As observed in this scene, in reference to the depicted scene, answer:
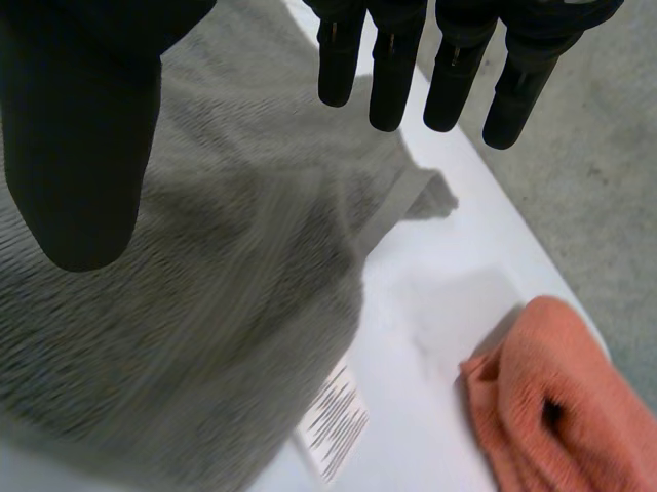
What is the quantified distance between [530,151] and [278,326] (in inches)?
19.67

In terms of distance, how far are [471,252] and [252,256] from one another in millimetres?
267

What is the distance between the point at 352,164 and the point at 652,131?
0.406m

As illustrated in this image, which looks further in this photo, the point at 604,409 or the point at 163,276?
the point at 604,409

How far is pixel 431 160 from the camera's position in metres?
0.431

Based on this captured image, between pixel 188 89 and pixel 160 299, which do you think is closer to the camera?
pixel 160 299

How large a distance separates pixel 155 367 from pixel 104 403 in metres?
0.020

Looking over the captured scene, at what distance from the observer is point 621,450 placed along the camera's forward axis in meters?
0.220

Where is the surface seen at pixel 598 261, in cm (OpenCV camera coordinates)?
(36.5, 2.6, 53.4)

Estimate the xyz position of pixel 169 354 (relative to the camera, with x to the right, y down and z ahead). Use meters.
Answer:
(-0.060, 0.043, 0.156)

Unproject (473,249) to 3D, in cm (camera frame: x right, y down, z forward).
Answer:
(14.8, 0.7, 40.2)

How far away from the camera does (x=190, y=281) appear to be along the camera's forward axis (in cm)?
17.3

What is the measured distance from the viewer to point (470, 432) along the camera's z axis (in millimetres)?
270

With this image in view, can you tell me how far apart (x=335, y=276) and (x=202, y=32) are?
18.2 cm

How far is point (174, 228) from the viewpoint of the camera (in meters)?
0.178

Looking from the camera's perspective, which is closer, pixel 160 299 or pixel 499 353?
pixel 160 299

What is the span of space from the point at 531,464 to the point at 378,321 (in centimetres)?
11.9

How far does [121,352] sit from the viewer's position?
0.146 m

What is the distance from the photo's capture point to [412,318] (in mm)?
282

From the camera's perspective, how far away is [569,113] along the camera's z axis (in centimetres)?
50.6

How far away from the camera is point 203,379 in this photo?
0.521 ft
